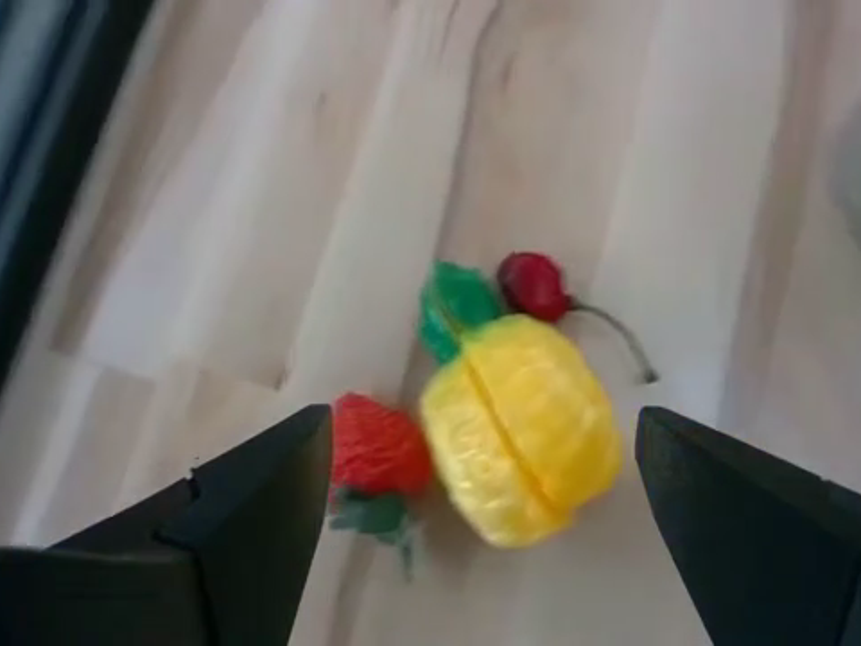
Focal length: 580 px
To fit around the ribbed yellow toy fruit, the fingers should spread 4.6 centimetres.
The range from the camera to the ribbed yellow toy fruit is 13.4 centimetres.
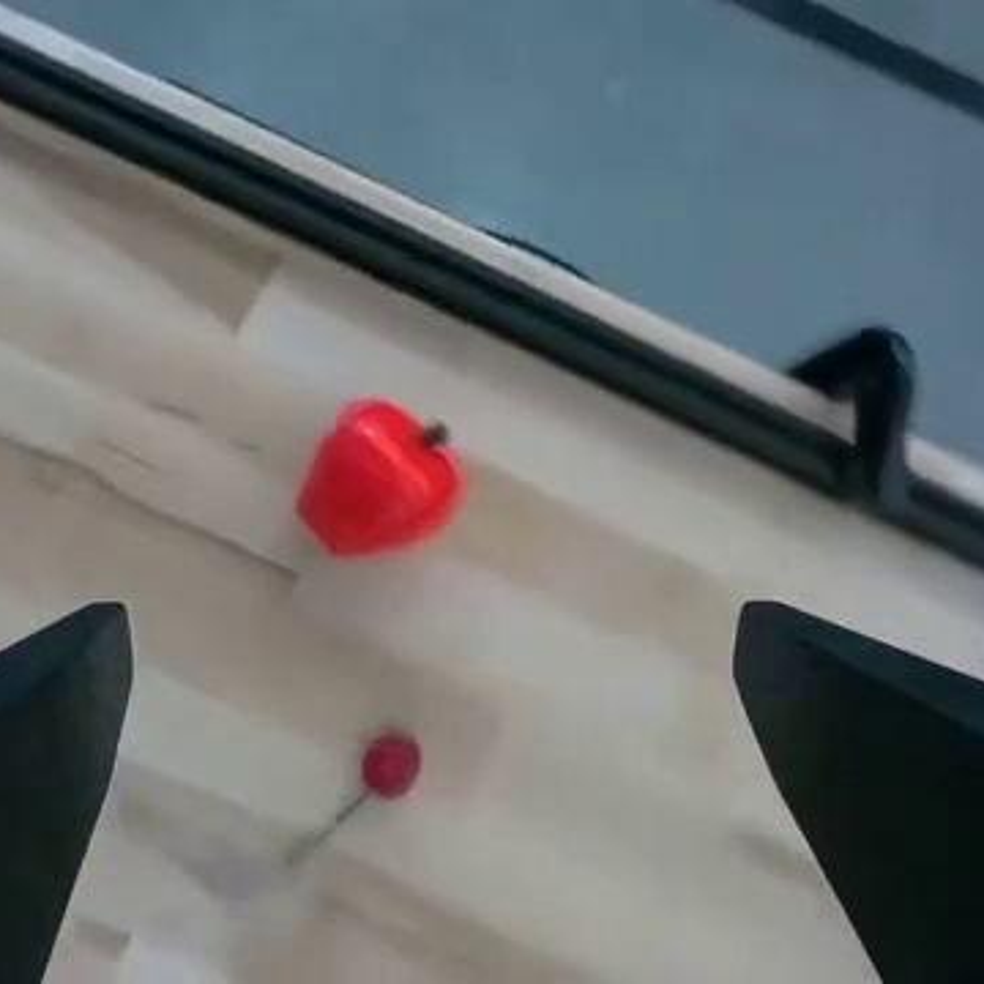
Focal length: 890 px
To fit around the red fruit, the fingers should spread 5.5 centimetres.
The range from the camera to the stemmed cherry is 32.7 centimetres.
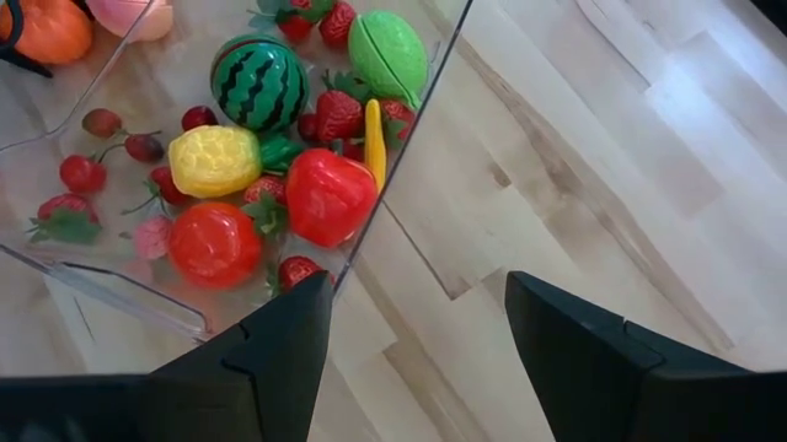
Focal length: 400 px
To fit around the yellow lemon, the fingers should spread 5.4 centimetres.
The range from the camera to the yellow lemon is 24.3 centimetres.
